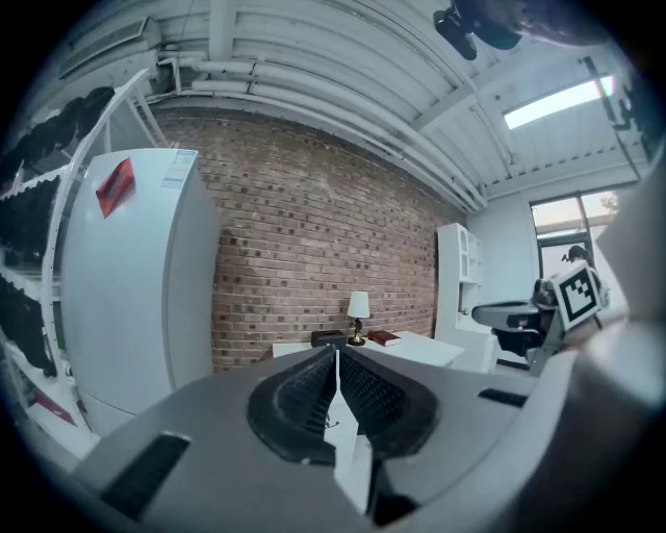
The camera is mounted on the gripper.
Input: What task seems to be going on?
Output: Unclear; the gripper's jaws hold no obvious object.
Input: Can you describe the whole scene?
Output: A gripper with dark jaws faces a room with a brick wall, seen through a wide fisheye lens. A tall white refrigerator and a rack stand on the left, while a white table with a small lamp sits against the wall ahead. On the right are a white cabinet, a window and another device bearing a black-and-white square marker, beneath a pale ceiling with exposed pipes.
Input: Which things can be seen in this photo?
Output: A white refrigerator, a shelving rack with dark items, a brick wall, a white table with a lamp, a dark box and a red book-like item, a white cabinet, ceiling pipes, a ceiling light, a window, and another device with a black-and-white square marker.
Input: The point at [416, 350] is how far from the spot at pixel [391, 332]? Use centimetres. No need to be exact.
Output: Around 41 centimeters
